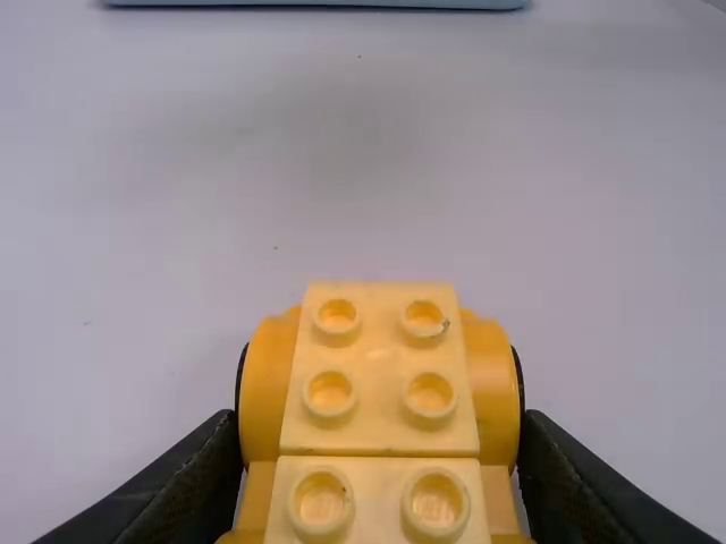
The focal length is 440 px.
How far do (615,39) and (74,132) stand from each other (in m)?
0.352

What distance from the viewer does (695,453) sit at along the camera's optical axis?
0.109m

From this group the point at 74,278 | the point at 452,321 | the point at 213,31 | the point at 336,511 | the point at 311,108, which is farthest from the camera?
the point at 213,31

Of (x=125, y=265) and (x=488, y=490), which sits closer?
(x=488, y=490)

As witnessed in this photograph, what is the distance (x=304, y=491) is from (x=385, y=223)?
0.388 feet

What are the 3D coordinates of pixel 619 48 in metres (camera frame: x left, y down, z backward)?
(-0.170, -0.157, -0.302)

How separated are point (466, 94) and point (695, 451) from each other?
20.5 centimetres

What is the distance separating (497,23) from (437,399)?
351 millimetres

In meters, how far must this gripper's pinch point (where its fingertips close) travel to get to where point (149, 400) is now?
0.065

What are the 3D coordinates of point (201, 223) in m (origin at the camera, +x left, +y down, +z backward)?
(0.066, -0.020, -0.171)

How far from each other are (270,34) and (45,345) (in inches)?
10.73

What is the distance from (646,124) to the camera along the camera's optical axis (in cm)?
22.7

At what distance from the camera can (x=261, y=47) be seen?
0.302m

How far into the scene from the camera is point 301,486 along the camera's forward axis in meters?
0.064

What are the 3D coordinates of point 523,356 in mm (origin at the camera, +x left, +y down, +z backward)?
(-44, 23, -129)

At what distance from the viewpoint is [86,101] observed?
24.4 cm

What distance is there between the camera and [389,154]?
205 millimetres

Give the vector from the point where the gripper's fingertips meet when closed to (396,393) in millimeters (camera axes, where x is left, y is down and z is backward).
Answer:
(-4, -14, 19)

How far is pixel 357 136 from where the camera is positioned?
0.713 ft

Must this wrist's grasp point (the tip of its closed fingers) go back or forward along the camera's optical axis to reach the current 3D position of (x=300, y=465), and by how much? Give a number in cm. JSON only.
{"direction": "back", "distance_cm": 2.6}

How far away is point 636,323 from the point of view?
0.450 ft

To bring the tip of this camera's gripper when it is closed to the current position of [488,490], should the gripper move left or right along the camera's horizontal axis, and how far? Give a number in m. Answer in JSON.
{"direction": "right", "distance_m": 0.020}

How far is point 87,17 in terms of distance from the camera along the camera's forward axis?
13.64 inches

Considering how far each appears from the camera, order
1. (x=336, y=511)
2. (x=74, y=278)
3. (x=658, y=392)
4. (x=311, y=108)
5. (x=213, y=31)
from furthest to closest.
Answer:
(x=213, y=31)
(x=311, y=108)
(x=74, y=278)
(x=658, y=392)
(x=336, y=511)

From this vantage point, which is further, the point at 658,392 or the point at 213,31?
the point at 213,31

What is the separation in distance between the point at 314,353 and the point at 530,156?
16.5cm

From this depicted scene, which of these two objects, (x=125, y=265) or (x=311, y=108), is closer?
(x=125, y=265)
